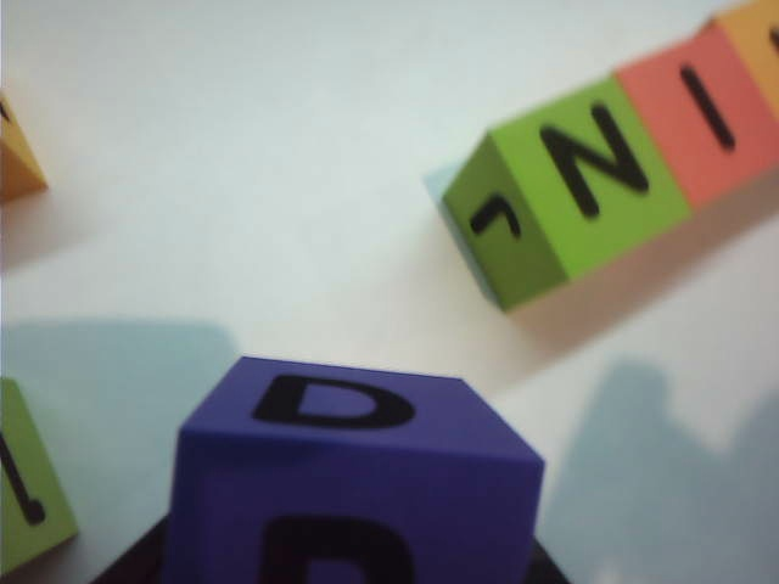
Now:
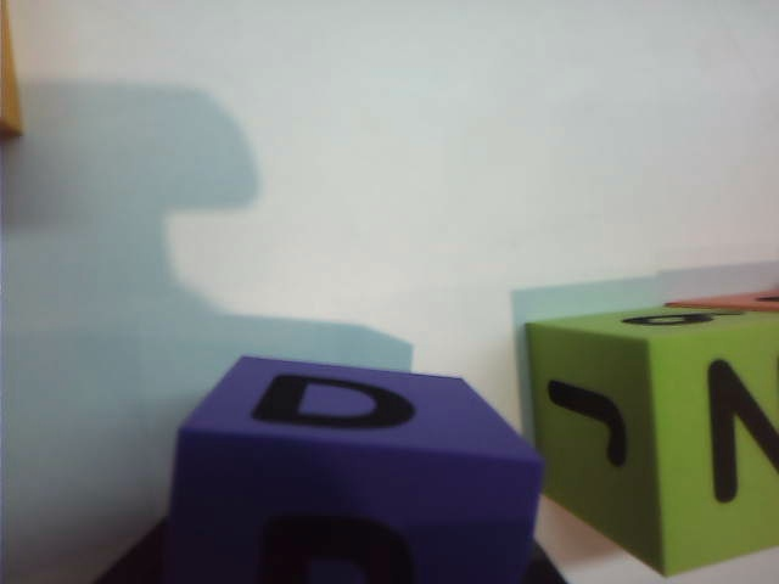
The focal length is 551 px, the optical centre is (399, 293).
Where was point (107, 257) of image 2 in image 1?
[128, 246]
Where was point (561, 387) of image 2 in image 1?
[475, 218]
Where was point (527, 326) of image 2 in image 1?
[443, 198]
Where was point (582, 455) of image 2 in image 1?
[505, 252]
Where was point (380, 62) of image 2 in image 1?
[264, 62]
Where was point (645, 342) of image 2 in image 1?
[490, 136]
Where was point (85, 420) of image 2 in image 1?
[151, 358]
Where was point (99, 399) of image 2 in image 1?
[155, 342]
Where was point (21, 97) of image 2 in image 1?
[38, 165]
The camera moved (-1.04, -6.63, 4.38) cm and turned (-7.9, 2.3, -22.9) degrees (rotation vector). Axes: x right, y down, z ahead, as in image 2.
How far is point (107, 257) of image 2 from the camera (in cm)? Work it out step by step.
Same point in image 1: (128, 246)
Lens distortion: small
Without the rotation = (128, 246) rotated by (7.9, -2.3, 22.9) degrees = (148, 55)
Parallax in y = 55 - 257 = -202 px
Pixels from centre = 55 - 293 = -238 px
Depth = (focal length * move down - pixels from centre * move ahead) / parallax = (551 * (-6.63) - (-238) * 4.38) / (-202) = (-3653.13 - (-1042.44)) / (-202) = -2610.69 / (-202) = 12.9 cm
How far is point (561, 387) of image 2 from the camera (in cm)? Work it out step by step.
Same point in image 1: (475, 218)
Lens distortion: small
Without the rotation = (475, 218) rotated by (7.9, -2.3, 22.9) degrees = (493, 174)
Parallax in y = 174 - 387 = -213 px
Pixels from centre = 174 - 293 = -119 px
Depth = (focal length * move down - pixels from centre * move ahead) / parallax = (551 * (-6.63) - (-119) * 4.38) / (-213) = (-3653.13 - (-521.22)) / (-213) = -3131.91 / (-213) = 14.7 cm
